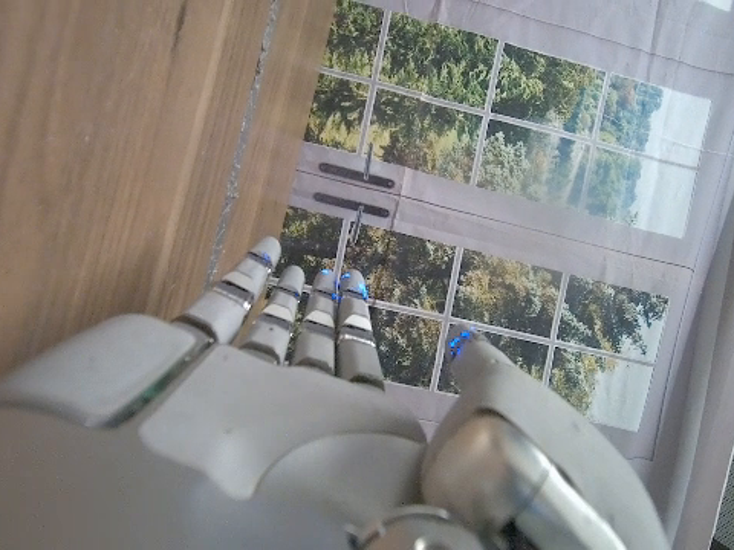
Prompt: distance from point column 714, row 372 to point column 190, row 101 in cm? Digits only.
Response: 85.7

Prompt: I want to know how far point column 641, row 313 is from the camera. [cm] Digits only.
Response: 60.5

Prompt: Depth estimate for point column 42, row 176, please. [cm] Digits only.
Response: 11.8

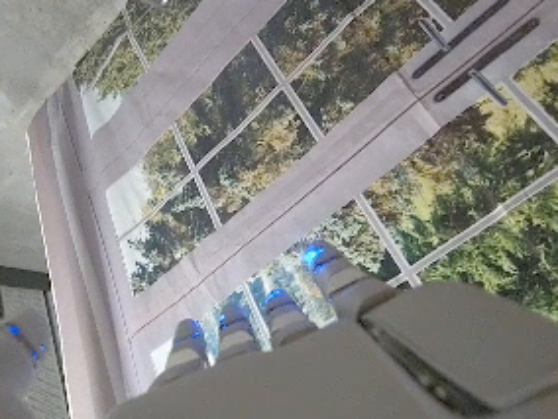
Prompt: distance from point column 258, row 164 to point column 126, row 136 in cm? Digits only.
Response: 32.4

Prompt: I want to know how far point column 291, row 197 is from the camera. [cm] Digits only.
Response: 64.3

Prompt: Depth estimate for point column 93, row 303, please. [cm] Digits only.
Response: 75.4

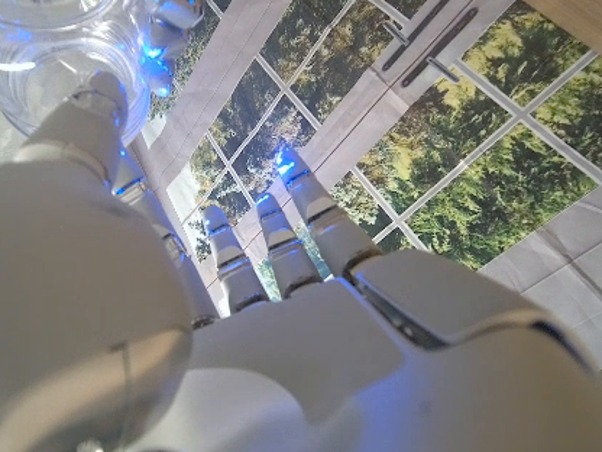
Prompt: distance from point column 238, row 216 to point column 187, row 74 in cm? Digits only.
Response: 39.3

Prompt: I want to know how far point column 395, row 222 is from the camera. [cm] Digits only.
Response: 55.3

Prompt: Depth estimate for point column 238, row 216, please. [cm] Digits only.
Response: 70.3

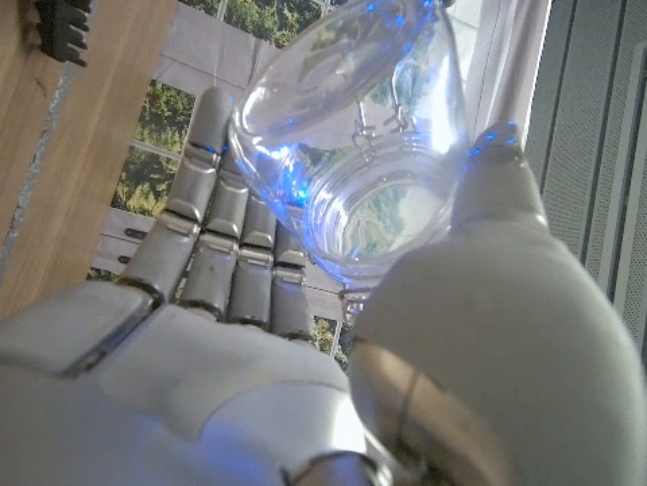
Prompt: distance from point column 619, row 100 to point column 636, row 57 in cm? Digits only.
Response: 15.4

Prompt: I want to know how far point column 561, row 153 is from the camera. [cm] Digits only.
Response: 141.4

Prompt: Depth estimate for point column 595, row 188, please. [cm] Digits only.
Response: 126.4

